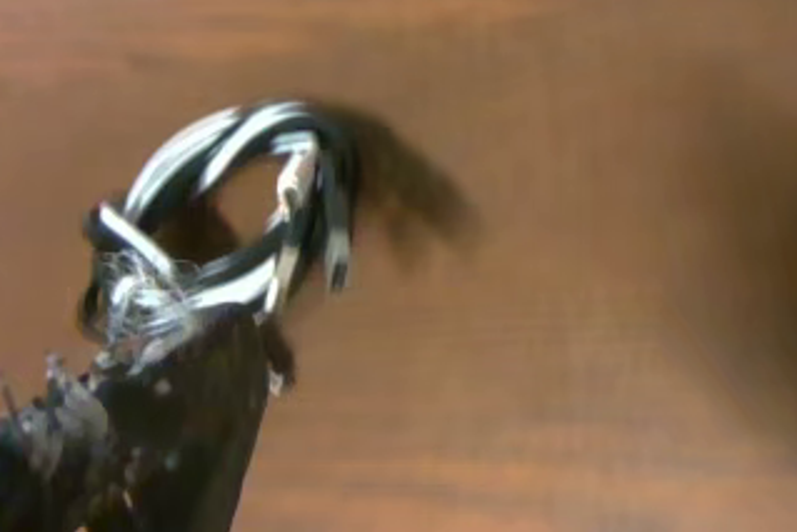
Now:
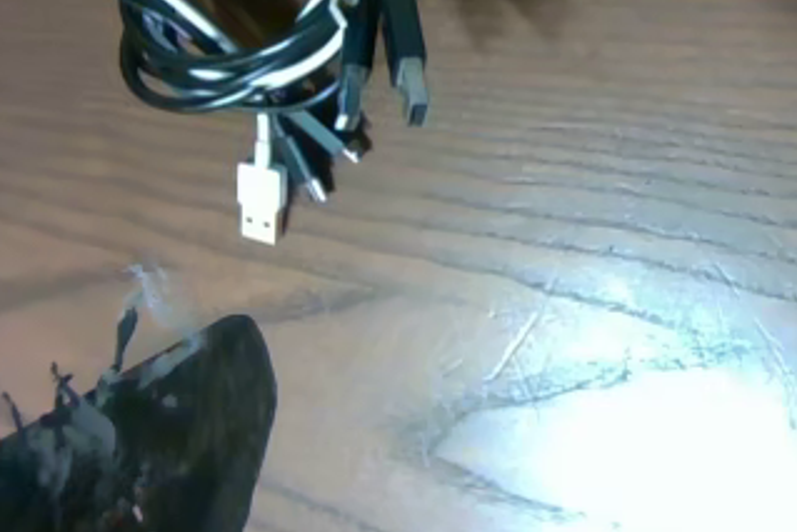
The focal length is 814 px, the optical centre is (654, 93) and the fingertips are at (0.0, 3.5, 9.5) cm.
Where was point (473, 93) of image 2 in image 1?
[402, 318]
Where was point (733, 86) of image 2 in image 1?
[627, 279]
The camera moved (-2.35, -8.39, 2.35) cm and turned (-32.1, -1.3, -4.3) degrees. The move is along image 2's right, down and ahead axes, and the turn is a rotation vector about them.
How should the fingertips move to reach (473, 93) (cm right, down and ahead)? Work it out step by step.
In image 1: (402, 318)
Lens distortion: small
With the camera's turn undone = (402, 318) rotated by (32.1, 1.3, 4.3) degrees = (421, -169)
Shift in y = -169 - 93 = -262 px
Pixels from centre = -169 - 93 = -262 px
Depth = (focal length * move down - pixels from centre * move ahead) / shift = (814 * (-8.39) - (-262) * 2.35) / (-262) = (-6829.46 - (-615.7)) / (-262) = -6213.76 / (-262) = 23.7 cm
Right of the camera = (x - centre x) * depth / focal length = (473 - 654) * 23.7 / 814 = -5.3 cm
Down from the camera = (y - centre y) * depth / focal length = (93 - 93) * 23.7 / 814 = 0.0 cm
Offset = (right, down, depth) - fingertips = (-5.3, 0.0, 23.7) - (0.0, 3.5, 9.5) = (-5.3, -3.5, 14.2) cm
Is that point where the fingertips would close? no
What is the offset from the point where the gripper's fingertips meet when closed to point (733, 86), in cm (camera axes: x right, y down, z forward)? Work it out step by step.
In image 1: (627, 279)
Lens distortion: small
With the camera's turn undone = (627, 279) rotated by (32.1, 1.3, 4.3) degrees = (649, -192)
Shift in y = -192 - 86 = -278 px
Pixels from centre = -192 - 93 = -285 px
Depth = (focal length * move down - pixels from centre * move ahead) / shift = (814 * (-8.39) - (-285) * 2.35) / (-278) = (-6829.46 - (-669.75)) / (-278) = -6159.71 / (-278) = 22.2 cm
Right of the camera = (x - centre x) * depth / focal length = (733 - 654) * 22.2 / 814 = 2.2 cm
Down from the camera = (y - centre y) * depth / focal length = (86 - 93) * 22.2 / 814 = -0.2 cm
Offset = (right, down, depth) - fingertips = (2.2, -0.2, 22.2) - (0.0, 3.5, 9.5) = (2.2, -3.7, 12.7) cm
Is that point where the fingertips would close? no
